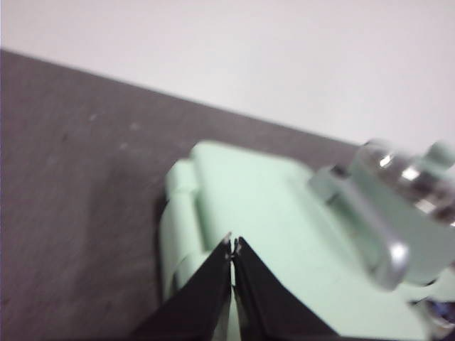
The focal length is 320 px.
- Operator question: is the flat griddle cover at pixel [256, 214] to the gripper's left in this view? Reply YES or NO.
= NO
- Would the gripper still be short of the flat griddle cover at pixel [256, 214] after advancing 7 centimeters in the direction it points? Reply YES or NO.
= YES
